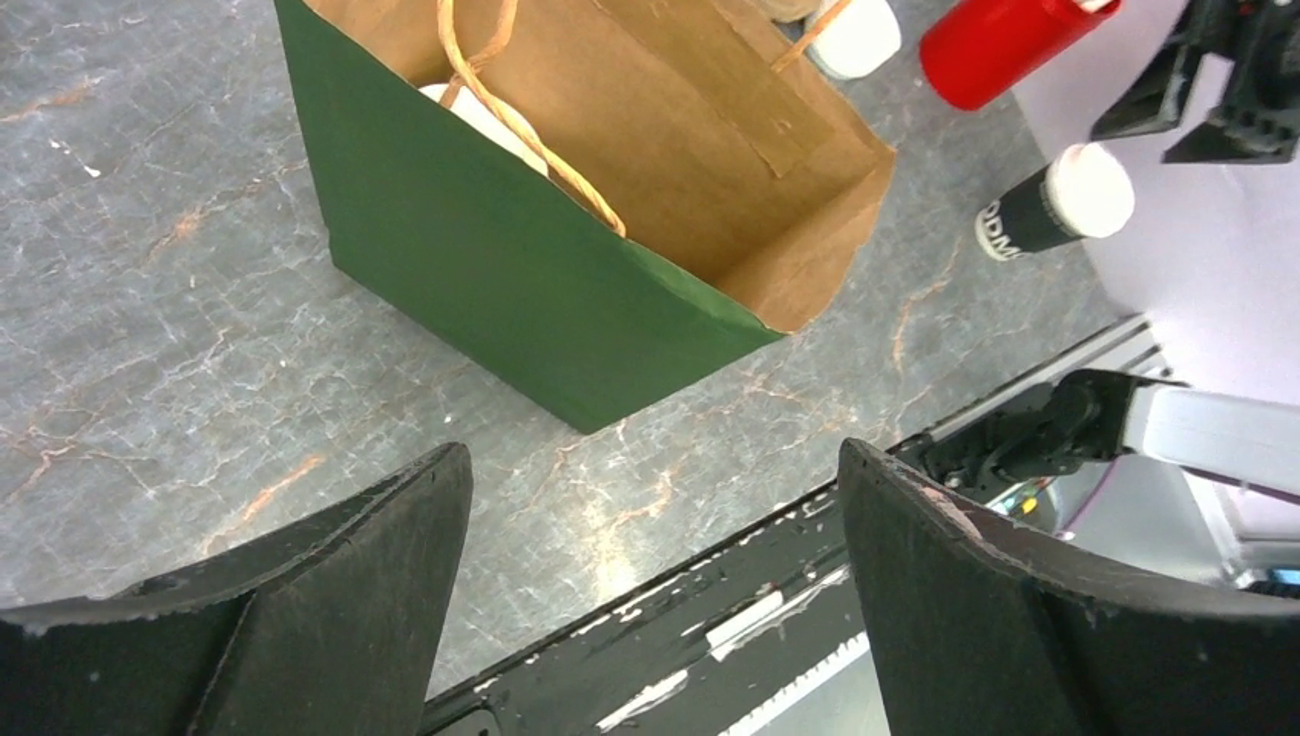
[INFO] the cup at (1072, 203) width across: 7.4 cm
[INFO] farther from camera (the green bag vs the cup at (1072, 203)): the cup
